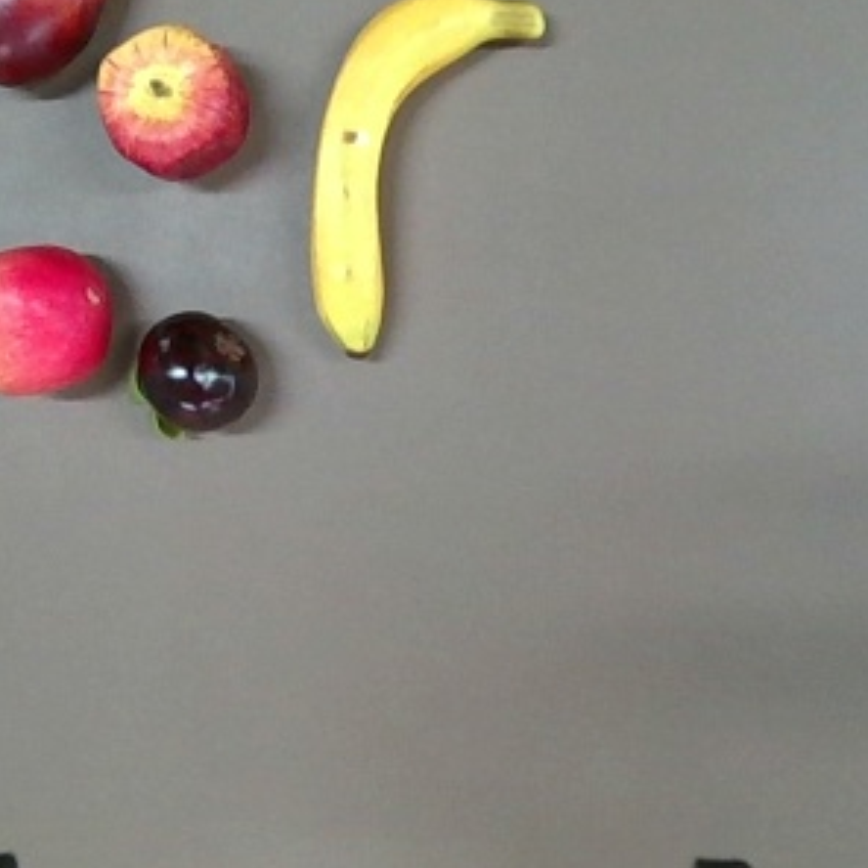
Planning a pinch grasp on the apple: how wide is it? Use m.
Maybe 0.068 m.
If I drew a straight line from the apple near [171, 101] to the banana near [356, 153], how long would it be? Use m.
Best guess: 0.089 m.
